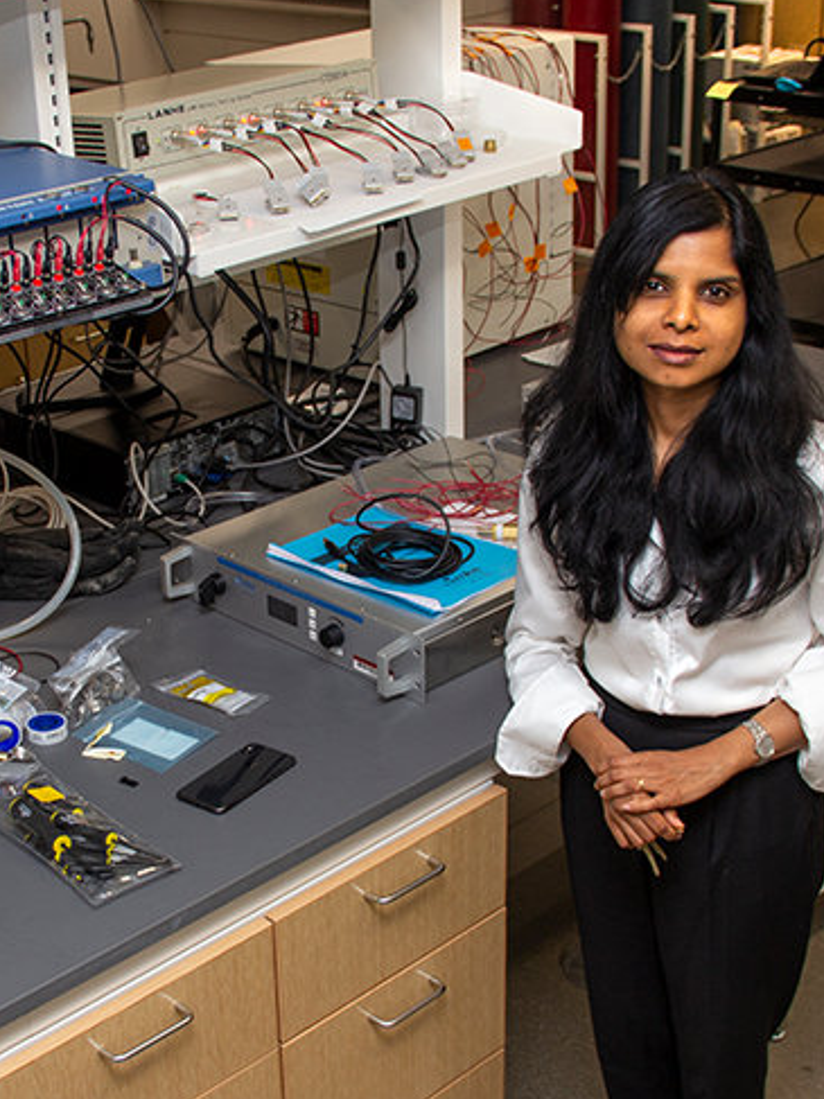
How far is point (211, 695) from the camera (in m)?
1.893
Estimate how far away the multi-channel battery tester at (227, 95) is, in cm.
222.9
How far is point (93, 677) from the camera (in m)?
1.903
